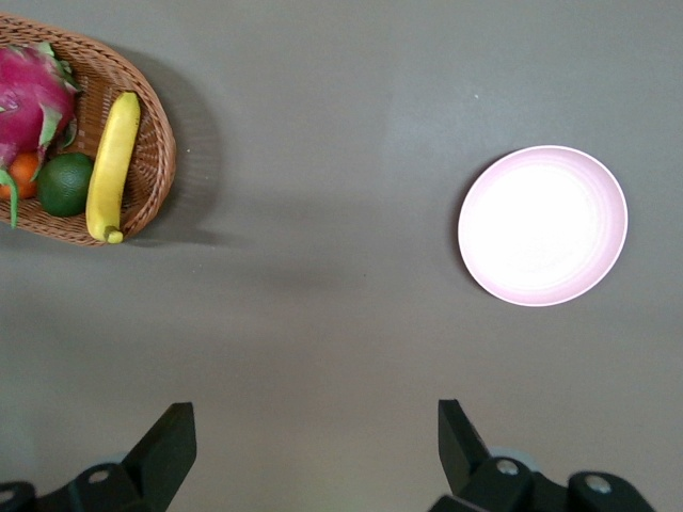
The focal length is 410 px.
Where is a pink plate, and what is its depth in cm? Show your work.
Location: (544, 221)
Opposite edges: (458, 226), (626, 226)
Apparent size = 626 - 458 = 168 px
Physical size ~ 19.9 cm
Distance = focal length * physical size / apparent size = 410 * 19.9 / 168 = 48.6 cm
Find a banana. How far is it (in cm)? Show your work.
Location: (117, 143)
Opposite edges: (101, 240), (123, 91)
Apparent size = sqrt((123 - 101)**2 + (240 - 91)**2) = 151 px
Physical size ~ 18.6 cm
Distance = focal length * physical size / apparent size = 410 * 18.6 / 151 = 50.5 cm
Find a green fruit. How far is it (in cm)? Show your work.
Location: (65, 175)
Opposite edges: (56, 216), (69, 153)
Apparent size = sqrt((69 - 56)**2 + (216 - 153)**2) = 64 px
Physical size ~ 8.0 cm
Distance = focal length * physical size / apparent size = 410 * 8.0 / 64 = 51.2 cm
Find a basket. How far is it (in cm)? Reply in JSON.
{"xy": [102, 72], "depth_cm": 50.3}
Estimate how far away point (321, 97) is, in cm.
51.6
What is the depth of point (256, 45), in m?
0.51
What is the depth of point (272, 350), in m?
0.60
